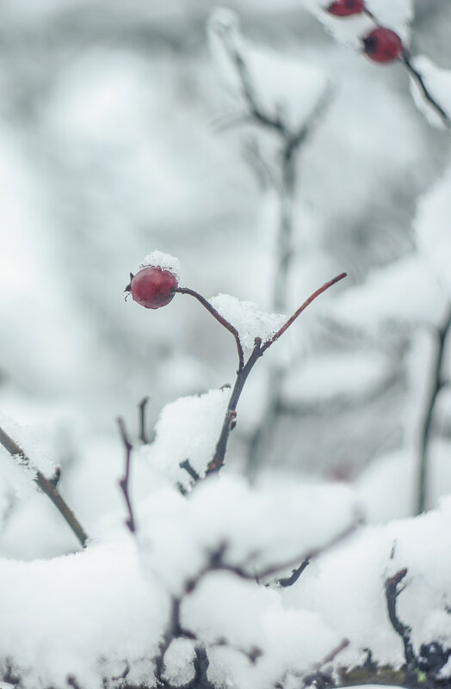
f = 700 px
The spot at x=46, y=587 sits 7 inches from the camera.
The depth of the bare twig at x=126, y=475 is 6 inches.
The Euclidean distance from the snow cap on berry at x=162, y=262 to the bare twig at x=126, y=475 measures 3 inches.
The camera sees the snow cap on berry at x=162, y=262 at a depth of 8 inches.
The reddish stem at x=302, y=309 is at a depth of 7 inches.
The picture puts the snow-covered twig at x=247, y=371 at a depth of 7 inches.
